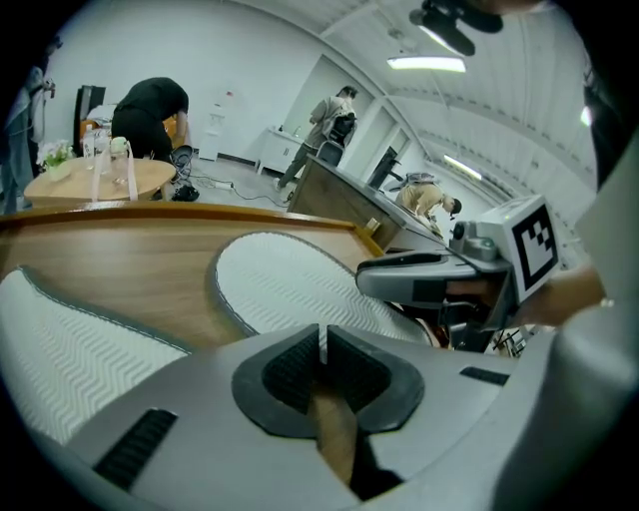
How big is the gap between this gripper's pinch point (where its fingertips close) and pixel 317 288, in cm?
3.8

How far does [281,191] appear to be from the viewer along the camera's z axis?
2.163 m

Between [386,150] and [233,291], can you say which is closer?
[233,291]

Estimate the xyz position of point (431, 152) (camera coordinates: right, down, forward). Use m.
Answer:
(3.417, -3.205, 3.610)

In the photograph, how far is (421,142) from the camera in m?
3.381

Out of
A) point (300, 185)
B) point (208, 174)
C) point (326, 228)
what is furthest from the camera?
point (208, 174)

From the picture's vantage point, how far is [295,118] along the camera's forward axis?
222.0 centimetres

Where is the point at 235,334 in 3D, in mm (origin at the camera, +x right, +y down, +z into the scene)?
(-70, 65, 102)

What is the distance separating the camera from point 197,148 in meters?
1.805

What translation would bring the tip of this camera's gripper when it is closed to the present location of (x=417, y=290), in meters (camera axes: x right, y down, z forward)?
(0.073, -0.021, 0.006)

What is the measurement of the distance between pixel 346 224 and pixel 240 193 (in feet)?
5.697

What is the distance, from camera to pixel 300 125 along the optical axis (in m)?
2.357

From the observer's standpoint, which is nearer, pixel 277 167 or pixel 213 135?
pixel 213 135

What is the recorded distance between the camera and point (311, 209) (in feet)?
1.717

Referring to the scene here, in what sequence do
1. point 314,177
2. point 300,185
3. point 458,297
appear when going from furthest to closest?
point 300,185 > point 314,177 > point 458,297

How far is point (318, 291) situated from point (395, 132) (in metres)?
4.798

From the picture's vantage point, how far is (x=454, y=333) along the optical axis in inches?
4.26

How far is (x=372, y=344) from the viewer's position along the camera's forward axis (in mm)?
75

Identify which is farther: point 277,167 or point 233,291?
point 277,167

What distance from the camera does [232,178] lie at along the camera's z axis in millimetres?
1742

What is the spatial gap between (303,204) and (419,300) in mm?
533

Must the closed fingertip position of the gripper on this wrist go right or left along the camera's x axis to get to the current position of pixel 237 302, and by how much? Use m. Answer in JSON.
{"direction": "left", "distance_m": 0.077}

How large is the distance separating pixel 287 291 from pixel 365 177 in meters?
4.649

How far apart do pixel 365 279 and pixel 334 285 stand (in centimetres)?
3.1

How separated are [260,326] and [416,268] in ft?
0.459

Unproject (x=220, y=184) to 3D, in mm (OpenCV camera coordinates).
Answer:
(-1187, -805, 1456)
